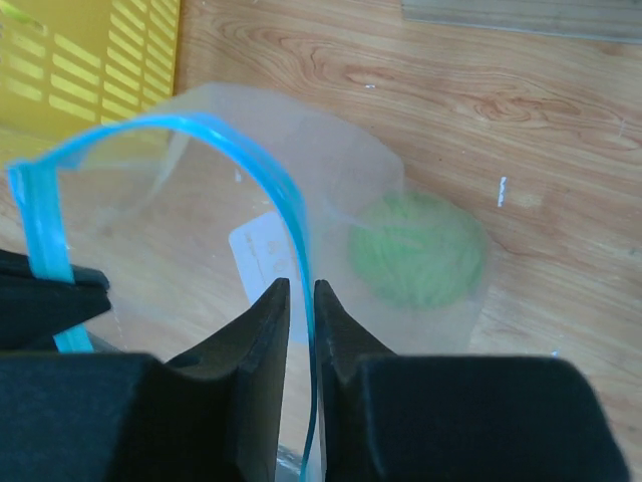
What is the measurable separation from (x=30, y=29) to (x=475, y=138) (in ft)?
1.123

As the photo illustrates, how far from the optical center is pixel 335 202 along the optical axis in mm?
363

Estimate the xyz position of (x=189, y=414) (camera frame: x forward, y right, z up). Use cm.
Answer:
(4.5, -1.5, -2.0)

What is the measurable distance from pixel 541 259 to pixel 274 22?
1.134 ft

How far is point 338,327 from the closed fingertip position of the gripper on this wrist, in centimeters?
5.5

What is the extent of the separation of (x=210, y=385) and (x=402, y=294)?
0.312 m

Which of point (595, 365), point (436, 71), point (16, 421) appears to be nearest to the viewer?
point (16, 421)

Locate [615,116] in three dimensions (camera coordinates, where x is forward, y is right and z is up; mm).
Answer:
(313, 241, 98)

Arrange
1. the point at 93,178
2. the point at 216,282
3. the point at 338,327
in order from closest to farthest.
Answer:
the point at 338,327
the point at 216,282
the point at 93,178

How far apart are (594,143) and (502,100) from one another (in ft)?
0.265

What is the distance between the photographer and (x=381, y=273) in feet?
1.138

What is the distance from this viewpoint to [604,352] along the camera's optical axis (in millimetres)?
303

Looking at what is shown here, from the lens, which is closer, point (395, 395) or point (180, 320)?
point (395, 395)

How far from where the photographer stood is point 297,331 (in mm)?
370

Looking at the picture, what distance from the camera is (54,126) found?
0.934 ft

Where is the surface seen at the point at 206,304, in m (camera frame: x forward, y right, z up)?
(0.402, -0.115, -0.068)

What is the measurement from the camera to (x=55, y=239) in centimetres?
15.1

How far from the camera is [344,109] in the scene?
37.7cm

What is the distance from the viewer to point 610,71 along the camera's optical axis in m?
0.316

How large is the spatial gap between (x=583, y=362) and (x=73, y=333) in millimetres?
351

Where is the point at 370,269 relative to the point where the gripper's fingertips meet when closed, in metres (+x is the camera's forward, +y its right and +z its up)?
(0.201, 0.053, -0.008)

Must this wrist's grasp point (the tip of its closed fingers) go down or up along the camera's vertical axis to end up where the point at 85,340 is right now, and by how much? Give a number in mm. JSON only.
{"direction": "down", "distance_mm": 28}

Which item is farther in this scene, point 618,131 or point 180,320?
point 180,320

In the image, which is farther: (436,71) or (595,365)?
(436,71)

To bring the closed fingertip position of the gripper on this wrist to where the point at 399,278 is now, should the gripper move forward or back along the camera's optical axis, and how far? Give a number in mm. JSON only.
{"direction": "forward", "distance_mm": 194}

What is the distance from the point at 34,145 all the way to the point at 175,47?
209 mm

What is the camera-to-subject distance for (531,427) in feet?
0.097
